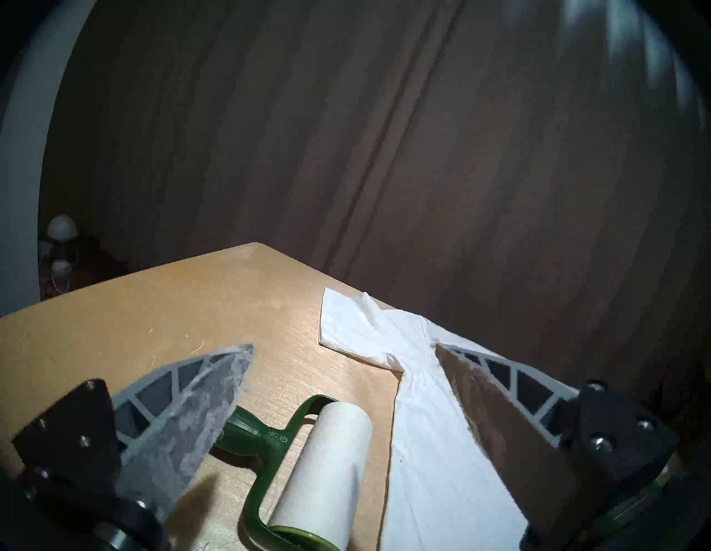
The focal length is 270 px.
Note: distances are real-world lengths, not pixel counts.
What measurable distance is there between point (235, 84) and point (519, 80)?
3.690 feet

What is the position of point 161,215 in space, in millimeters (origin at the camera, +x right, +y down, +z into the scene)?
(-937, -290, 1234)

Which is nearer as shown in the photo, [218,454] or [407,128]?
[218,454]

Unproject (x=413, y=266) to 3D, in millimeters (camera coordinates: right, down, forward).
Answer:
(249, -29, 1076)

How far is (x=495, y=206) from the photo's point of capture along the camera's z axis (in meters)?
0.955

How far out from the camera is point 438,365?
390mm

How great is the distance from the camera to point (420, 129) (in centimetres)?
95.5

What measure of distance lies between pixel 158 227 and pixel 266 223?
1.998 feet

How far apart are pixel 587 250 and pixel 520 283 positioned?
29.1 cm

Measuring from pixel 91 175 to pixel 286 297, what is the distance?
1794mm

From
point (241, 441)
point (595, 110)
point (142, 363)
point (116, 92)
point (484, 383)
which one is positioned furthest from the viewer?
point (116, 92)

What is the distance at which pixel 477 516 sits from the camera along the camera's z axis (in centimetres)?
18.6

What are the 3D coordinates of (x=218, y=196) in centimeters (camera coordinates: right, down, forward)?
(-59.1, -34.7, 116.0)

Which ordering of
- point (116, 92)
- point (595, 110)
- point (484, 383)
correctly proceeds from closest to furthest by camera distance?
point (484, 383) < point (595, 110) < point (116, 92)

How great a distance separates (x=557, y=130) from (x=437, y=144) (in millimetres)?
448

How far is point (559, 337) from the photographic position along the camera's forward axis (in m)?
1.007

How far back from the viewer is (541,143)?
2.860ft

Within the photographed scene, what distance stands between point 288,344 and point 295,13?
1304 mm

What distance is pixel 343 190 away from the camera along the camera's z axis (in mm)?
1059

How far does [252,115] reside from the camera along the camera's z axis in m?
1.052

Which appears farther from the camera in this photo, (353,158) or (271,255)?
(353,158)

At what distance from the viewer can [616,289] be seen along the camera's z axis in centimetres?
89.9

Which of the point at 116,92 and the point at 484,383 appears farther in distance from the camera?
the point at 116,92
